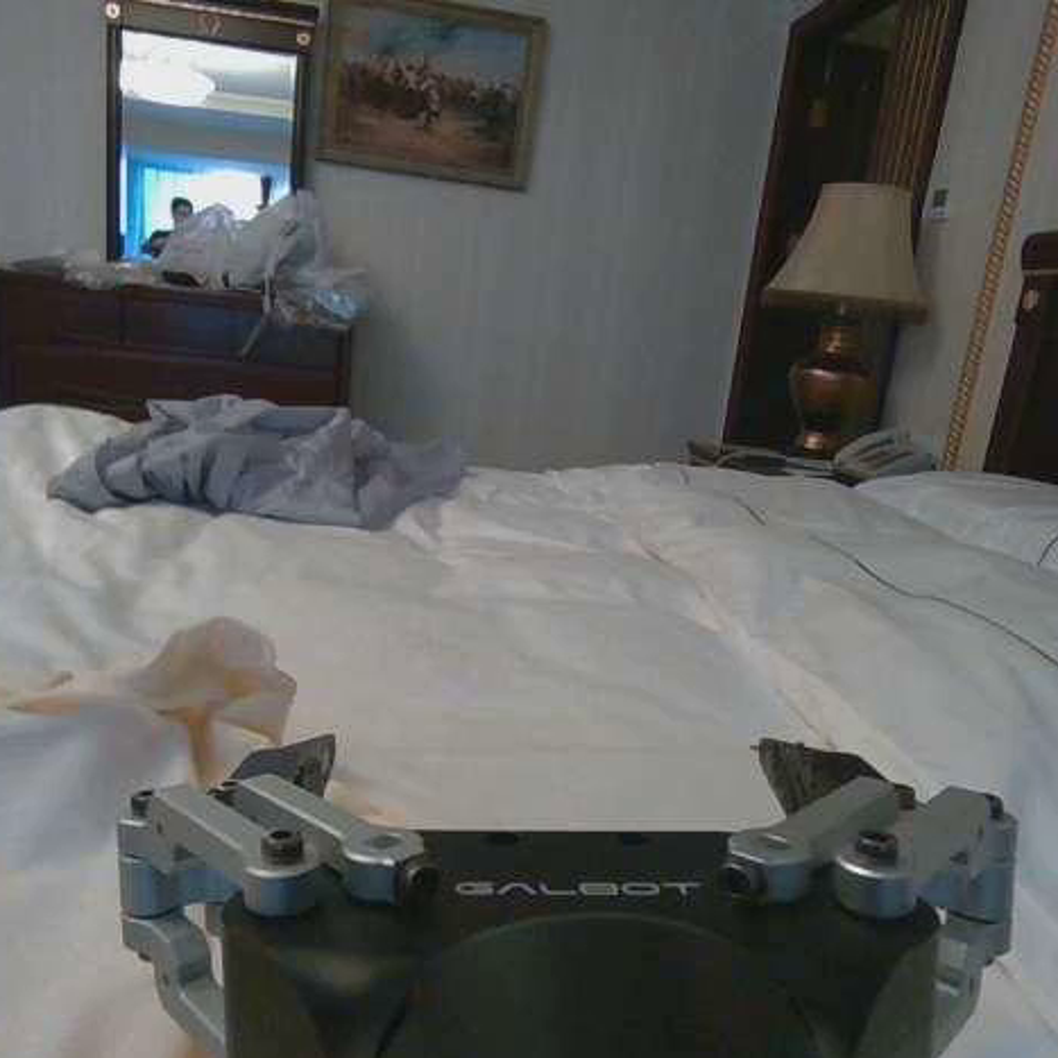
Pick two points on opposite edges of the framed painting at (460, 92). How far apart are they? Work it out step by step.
True span ≈ 79.8 cm
Edge pixels: (324, 74), (535, 102)
Apparent span = √((535 - 324)² + (102 - 74)²) = 213 px
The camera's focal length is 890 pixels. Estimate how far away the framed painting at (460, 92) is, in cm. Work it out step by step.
Distance from the camera = focal length × true span / apparent span = 890 × 79.8 / 213 = 333.4 cm
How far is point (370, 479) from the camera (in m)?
1.271
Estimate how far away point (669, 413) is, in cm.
378.8
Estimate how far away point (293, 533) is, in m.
1.049
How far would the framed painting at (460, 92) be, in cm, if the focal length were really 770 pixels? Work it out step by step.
Distance from the camera = focal length × true span / apparent span = 770 × 79.8 / 213 = 288.5 cm
